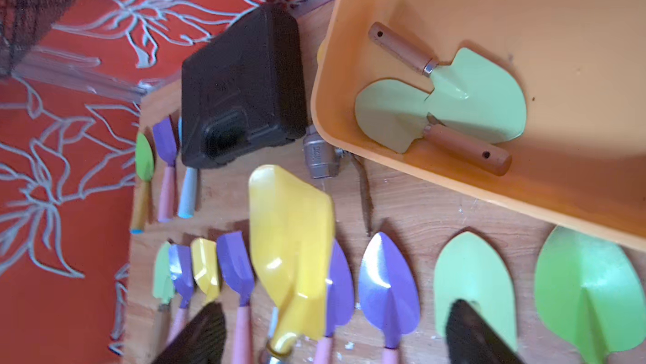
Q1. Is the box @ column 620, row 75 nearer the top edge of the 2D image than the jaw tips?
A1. yes

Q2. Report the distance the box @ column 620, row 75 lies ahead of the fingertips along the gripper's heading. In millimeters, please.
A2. 196mm

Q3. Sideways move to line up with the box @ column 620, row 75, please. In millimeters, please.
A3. right by 238mm

